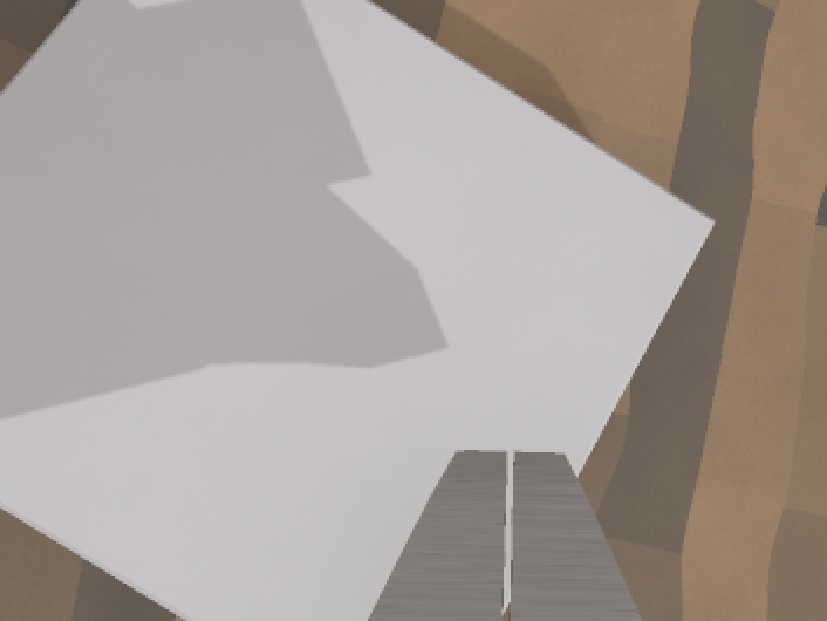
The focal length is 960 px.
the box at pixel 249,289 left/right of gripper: left
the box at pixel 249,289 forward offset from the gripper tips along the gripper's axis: 0.9 in
